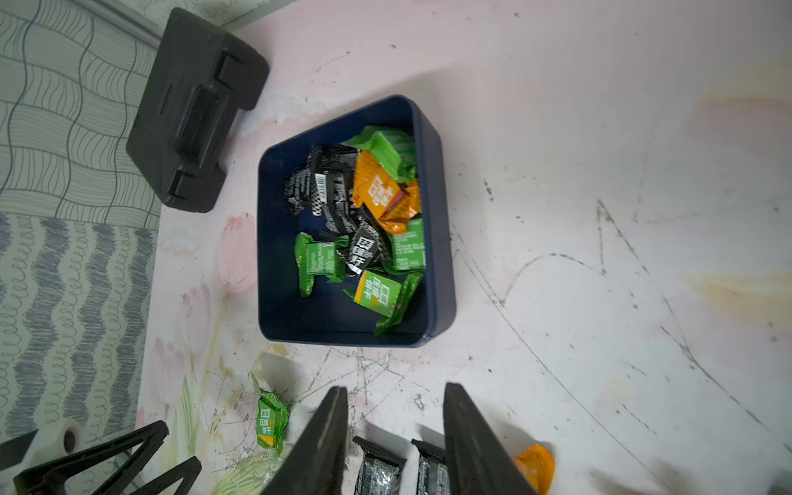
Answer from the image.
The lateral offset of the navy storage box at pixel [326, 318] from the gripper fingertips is 74mm left.
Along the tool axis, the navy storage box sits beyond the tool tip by 176mm.
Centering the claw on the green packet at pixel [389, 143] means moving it 4mm left and 55mm up.
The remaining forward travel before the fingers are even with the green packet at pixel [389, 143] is 170mm.
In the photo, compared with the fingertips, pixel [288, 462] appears lower.
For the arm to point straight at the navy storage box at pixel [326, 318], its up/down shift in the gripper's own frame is 118mm down.
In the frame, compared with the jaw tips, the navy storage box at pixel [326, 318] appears higher.
